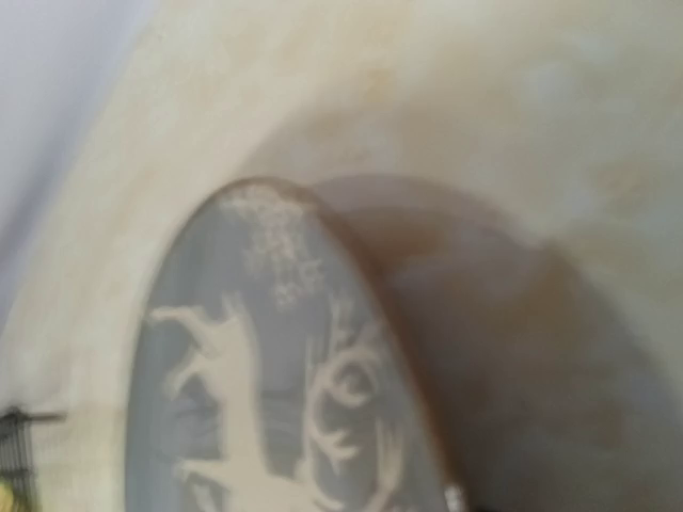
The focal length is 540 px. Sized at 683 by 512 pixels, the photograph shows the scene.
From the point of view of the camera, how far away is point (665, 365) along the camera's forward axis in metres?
0.090

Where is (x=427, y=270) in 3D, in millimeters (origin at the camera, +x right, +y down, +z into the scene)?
(23, 3, 134)

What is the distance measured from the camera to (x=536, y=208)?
11.3cm

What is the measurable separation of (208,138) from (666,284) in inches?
7.15

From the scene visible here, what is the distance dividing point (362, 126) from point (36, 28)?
27.5 cm

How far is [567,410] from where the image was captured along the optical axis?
104 mm

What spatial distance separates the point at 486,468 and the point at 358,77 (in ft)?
0.369

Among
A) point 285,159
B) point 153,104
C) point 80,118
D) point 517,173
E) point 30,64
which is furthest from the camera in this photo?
point 80,118

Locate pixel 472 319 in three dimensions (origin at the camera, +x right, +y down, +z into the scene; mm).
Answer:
(31, 14, 123)

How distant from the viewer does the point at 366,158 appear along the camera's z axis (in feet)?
0.498

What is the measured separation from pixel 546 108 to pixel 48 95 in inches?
14.35

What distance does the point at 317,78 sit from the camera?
17.1 cm

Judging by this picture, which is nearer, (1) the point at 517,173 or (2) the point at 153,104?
(1) the point at 517,173

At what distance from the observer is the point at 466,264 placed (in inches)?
4.92

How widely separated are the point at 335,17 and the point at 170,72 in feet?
0.409

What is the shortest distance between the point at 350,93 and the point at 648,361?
109mm

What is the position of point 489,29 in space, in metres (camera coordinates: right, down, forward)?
(0.037, -0.055, 0.124)

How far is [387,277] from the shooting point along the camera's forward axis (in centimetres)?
14.3

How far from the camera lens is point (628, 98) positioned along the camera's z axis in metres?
0.099

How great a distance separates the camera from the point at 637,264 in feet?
0.314

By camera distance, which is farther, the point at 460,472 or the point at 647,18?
the point at 460,472

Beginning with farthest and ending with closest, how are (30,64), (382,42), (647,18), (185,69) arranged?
(30,64) → (185,69) → (382,42) → (647,18)

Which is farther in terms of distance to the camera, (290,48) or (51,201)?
(51,201)
